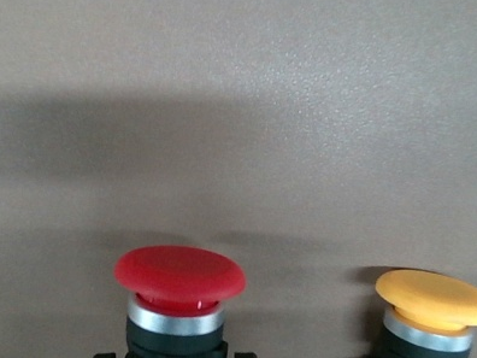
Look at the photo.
The span of the red-capped button at [180, 281] from edge to edge is 3.8 centimetres.
The distance from the orange-yellow-capped button at [436, 301] to the red-capped button at [180, 281] is 8.6 centimetres.
